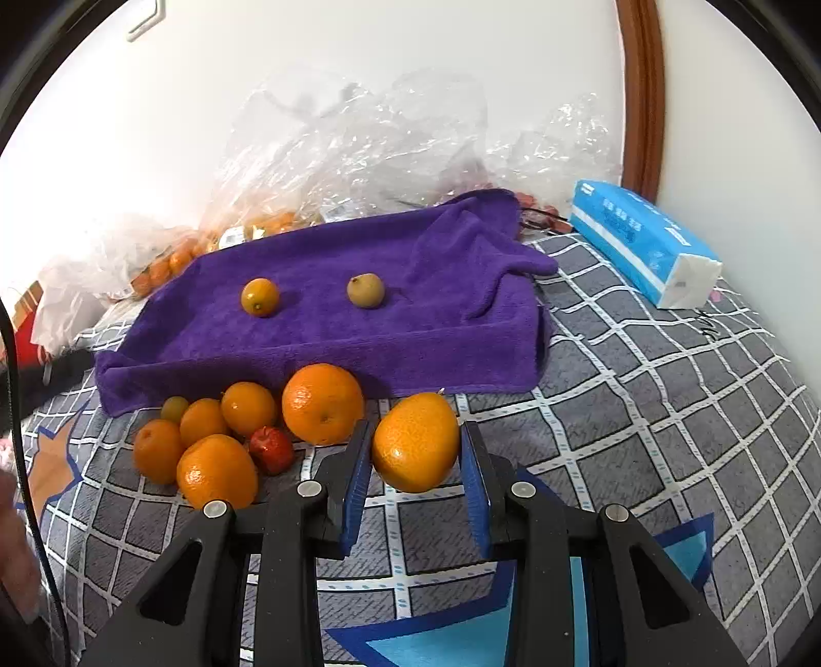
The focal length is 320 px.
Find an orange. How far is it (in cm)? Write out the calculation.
Pixel: (414, 442)
Opposite edges: (372, 443), (459, 443)
Apparent size = 459 - 372 = 87 px
Real size ≈ 3.0 cm
Distance = focal length * real size / apparent size = 320 * 3.0 / 87 = 11.0 cm
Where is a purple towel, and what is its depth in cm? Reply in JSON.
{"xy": [329, 329], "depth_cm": 22.3}
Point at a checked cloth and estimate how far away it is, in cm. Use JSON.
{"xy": [667, 400], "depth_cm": 13.9}
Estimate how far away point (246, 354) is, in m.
0.161
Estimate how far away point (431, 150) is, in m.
0.285
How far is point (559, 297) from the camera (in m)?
0.231
